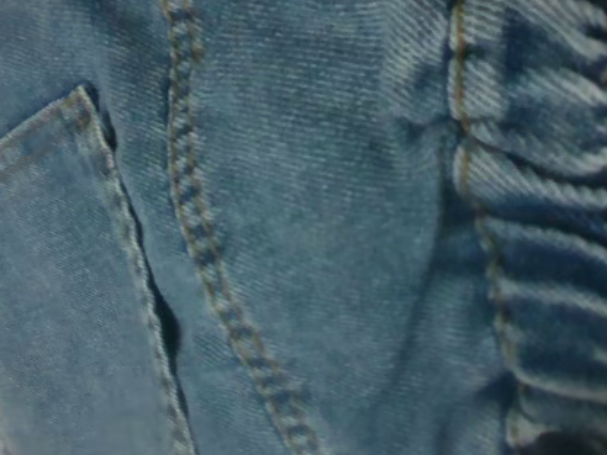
Depth of pixel 334,413 from the viewer? (in centimeters) No need to be exact. 16 cm
What distance is pixel 542,430 from the camera at? (in centimeters) No need to be exact. 13 cm
Not the pixel distance, the real one: how far is pixel 302,369 from pixel 507,75? (in centimeters) No need to be exact. 7 cm
